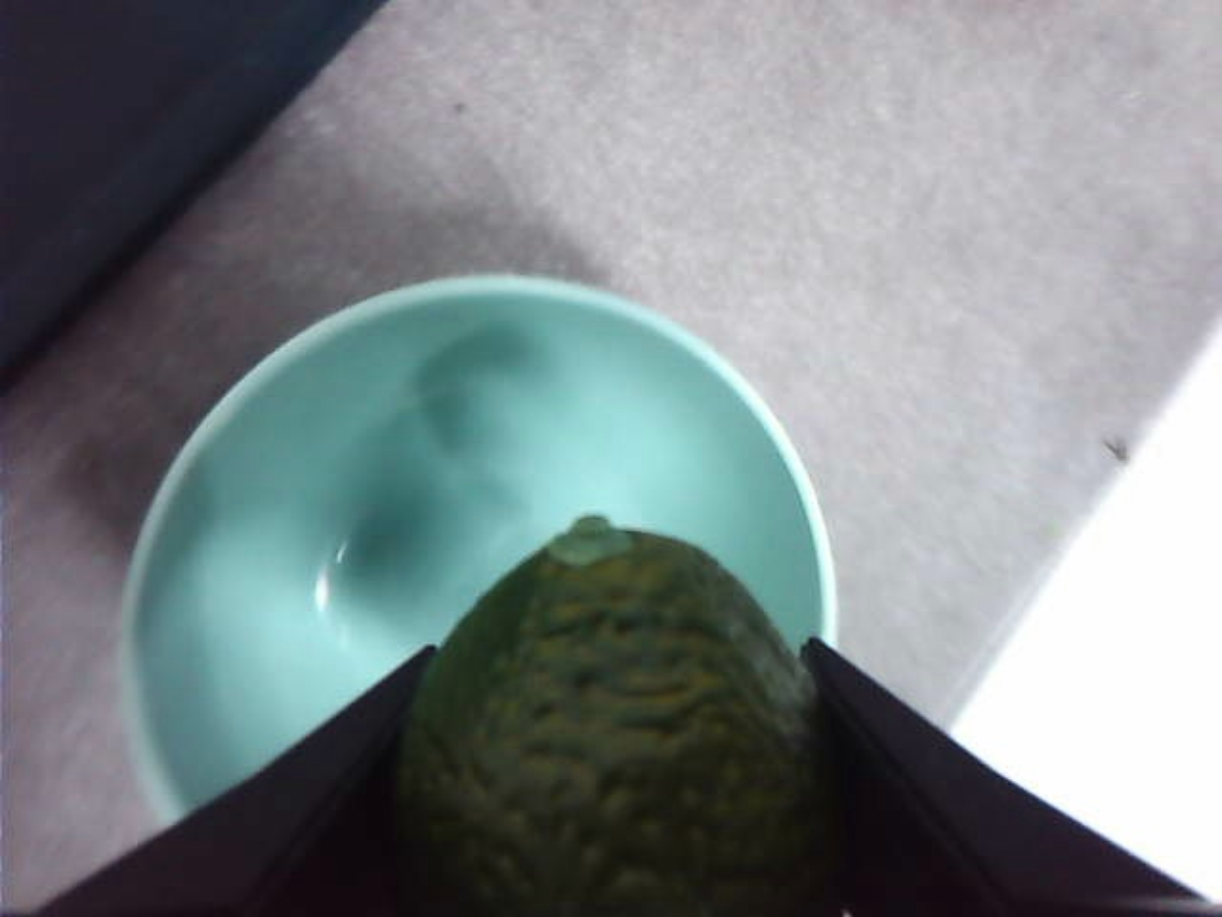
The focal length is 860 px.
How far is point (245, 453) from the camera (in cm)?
14.8
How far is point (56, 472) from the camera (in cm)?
18.1
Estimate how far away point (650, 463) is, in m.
0.18
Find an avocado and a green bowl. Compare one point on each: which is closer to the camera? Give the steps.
Avocado: pixel (613, 749), depth ≈ 8.5 cm
Green bowl: pixel (426, 434), depth ≈ 18.7 cm
Comparison: 8.5 < 18.7
Answer: avocado
